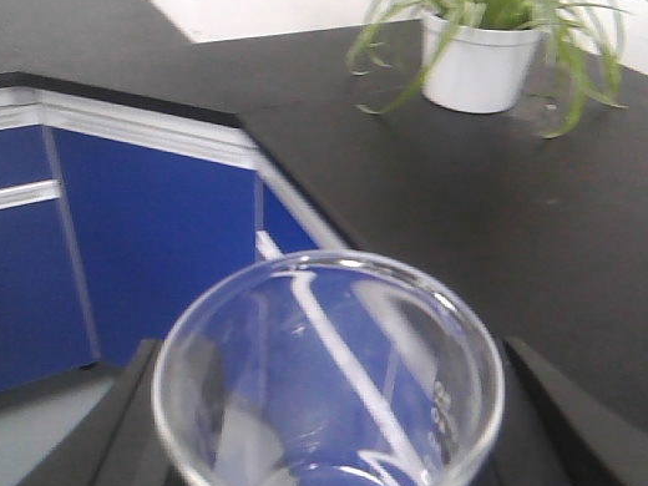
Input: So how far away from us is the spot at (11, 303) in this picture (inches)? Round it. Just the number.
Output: 47
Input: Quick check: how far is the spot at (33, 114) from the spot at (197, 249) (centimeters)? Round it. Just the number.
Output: 34
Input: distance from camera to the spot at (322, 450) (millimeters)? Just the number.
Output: 128
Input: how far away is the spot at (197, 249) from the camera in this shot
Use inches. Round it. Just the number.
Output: 43
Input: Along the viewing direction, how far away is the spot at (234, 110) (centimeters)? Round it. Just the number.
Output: 91
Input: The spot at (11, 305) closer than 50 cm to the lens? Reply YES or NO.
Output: NO
